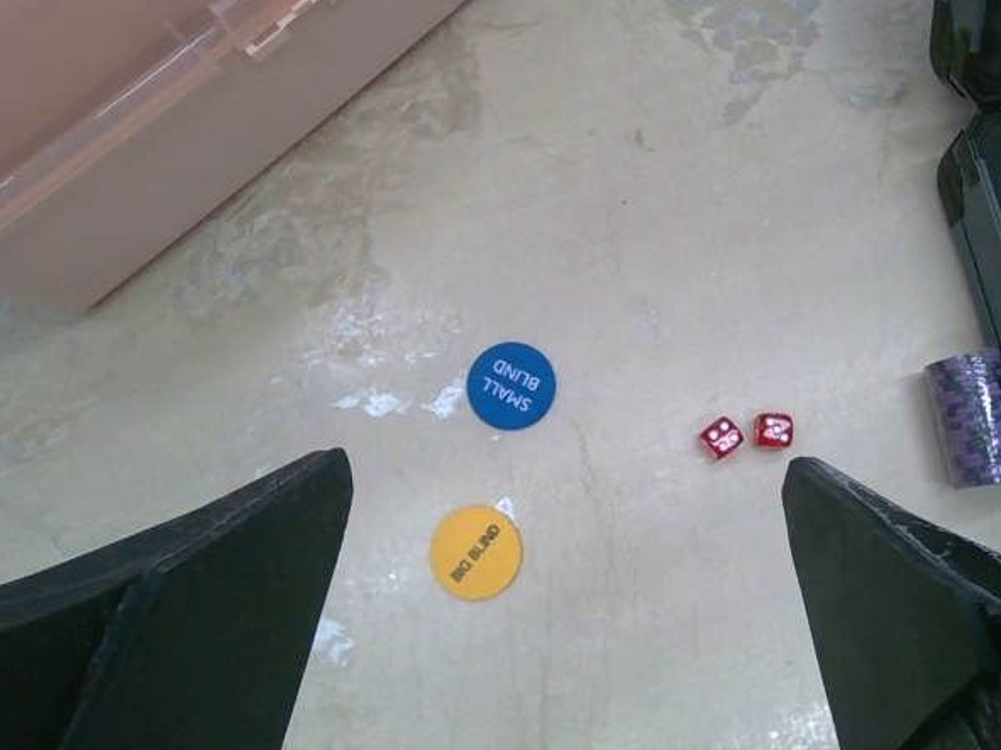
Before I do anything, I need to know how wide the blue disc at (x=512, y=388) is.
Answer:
5.0 centimeters
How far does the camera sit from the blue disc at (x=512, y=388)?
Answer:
40.5 centimeters
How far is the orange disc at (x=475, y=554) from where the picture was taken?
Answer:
38.4 centimeters
